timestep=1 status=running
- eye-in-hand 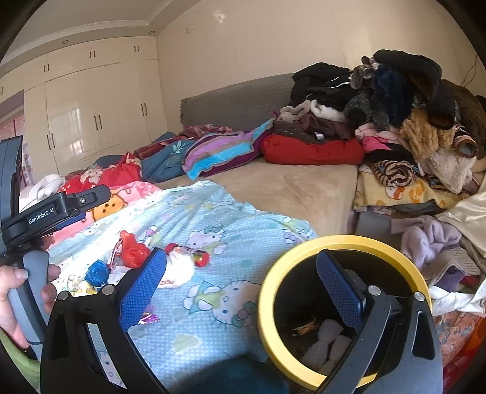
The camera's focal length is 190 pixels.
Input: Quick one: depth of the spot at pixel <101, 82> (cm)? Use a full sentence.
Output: Relative to the camera, the spot at pixel <101, 82> sits at a depth of 176.1 cm.
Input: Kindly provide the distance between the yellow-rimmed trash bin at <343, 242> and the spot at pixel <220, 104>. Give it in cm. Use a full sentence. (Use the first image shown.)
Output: The actual distance between the yellow-rimmed trash bin at <343, 242> and the spot at pixel <220, 104> is close to 191.9 cm.
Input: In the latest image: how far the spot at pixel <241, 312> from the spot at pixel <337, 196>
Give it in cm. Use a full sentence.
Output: Measured point to point, the spot at pixel <241, 312> and the spot at pixel <337, 196> are 51.4 cm apart.
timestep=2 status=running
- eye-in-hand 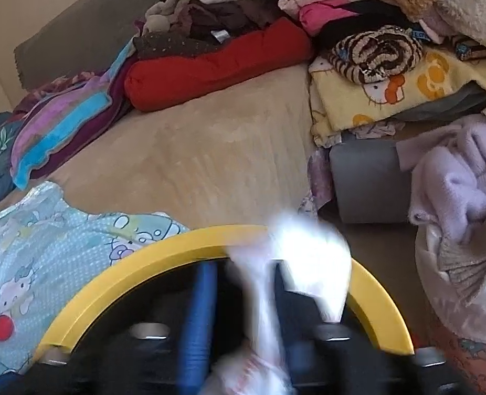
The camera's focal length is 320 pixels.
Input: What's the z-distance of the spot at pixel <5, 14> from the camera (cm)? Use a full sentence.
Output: From where the picture was taken, the spot at pixel <5, 14> is about 181.6 cm away.
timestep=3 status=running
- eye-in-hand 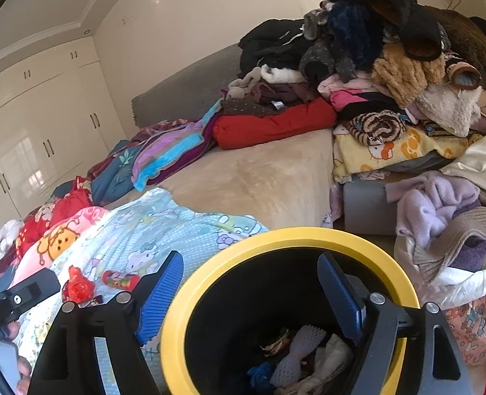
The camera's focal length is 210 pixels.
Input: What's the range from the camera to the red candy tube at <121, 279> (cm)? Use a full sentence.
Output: The red candy tube at <121, 279> sits 31.4 cm from the camera.
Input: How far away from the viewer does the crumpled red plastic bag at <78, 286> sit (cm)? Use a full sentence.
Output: From the lens, the crumpled red plastic bag at <78, 286> is about 29.9 cm away.
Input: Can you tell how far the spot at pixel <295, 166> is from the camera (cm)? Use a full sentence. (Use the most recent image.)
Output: The depth of the spot at pixel <295, 166> is 58.5 cm.
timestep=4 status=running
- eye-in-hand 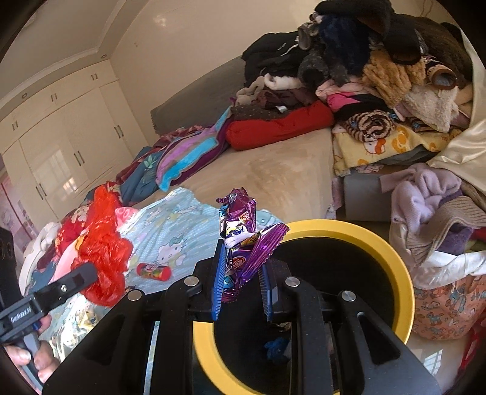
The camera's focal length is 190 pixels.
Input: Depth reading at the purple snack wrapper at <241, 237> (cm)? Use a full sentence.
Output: From the lens, the purple snack wrapper at <241, 237> is about 11.3 cm away.
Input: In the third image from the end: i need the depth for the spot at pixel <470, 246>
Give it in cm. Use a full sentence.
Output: The camera is separated from the spot at pixel <470, 246> by 32.4 cm.
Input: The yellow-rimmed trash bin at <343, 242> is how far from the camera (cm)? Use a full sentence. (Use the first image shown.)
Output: The yellow-rimmed trash bin at <343, 242> has a depth from the camera of 29.7 cm.
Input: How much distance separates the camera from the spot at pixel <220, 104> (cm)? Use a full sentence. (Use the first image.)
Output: The distance from the camera to the spot at pixel <220, 104> is 181.0 cm.
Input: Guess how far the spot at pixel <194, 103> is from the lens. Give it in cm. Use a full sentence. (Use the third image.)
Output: Along the camera's viewing axis, the spot at pixel <194, 103> is 163.6 cm out.
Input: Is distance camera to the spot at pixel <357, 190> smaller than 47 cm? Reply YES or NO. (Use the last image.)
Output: NO
